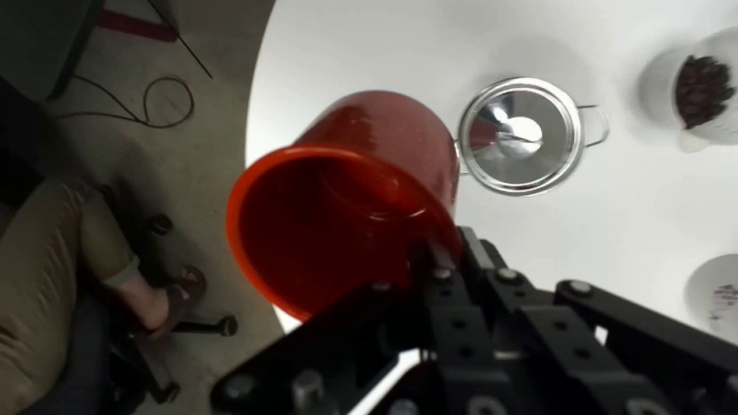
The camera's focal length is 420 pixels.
the spot at pixel (216, 282) z-depth:
4.9 feet.
sensor-to-spot at pixel (128, 117) distance:
4.5 feet.
estimated depth of the spot at pixel (154, 79):
4.4 feet.
the spot at pixel (205, 379) camera depth:
5.4 feet.
camera depth of the spot at pixel (101, 207):
3.6 feet.
the spot at pixel (346, 52) camera range:
1.5 feet.
the spot at pixel (707, 278) z distance from camera:
1.3 feet.
estimated 3D distance, the spot at pixel (128, 117) to the spot at pixel (101, 207):
1.4 feet.
